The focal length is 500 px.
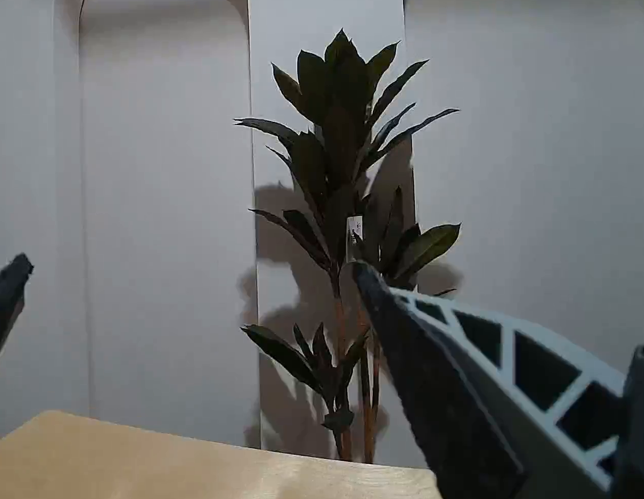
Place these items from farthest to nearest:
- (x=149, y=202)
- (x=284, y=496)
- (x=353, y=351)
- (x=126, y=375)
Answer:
(x=126, y=375) → (x=149, y=202) → (x=353, y=351) → (x=284, y=496)

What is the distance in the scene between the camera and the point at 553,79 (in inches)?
63.80

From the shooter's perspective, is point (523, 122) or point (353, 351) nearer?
point (353, 351)

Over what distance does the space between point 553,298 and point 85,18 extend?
202.7cm

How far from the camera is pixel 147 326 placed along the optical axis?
1935 mm

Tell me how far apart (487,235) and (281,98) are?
802mm

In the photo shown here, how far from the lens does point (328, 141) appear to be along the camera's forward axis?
1.280m

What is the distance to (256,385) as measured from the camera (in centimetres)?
189.3

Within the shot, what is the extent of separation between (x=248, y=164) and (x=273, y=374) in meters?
0.727

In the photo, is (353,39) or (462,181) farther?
(462,181)

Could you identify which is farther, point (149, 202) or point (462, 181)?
point (149, 202)

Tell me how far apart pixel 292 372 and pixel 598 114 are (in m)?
1.237

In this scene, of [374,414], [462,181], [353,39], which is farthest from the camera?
[462,181]

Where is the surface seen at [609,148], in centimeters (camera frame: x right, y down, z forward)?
(92.2, -29.9, 163.3)

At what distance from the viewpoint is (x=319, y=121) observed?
126.8 centimetres

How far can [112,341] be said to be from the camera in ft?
6.479

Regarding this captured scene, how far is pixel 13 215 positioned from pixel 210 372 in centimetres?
99.0

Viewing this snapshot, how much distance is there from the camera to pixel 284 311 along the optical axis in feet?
5.469

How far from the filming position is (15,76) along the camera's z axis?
5.411 ft

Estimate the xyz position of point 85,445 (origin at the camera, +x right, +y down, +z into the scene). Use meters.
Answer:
(-0.362, 0.324, 0.762)

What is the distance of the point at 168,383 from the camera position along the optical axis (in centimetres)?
195.4

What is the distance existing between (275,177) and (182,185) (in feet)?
1.382

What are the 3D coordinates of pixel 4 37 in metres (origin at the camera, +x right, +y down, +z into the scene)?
(-1.229, -0.815, 1.624)
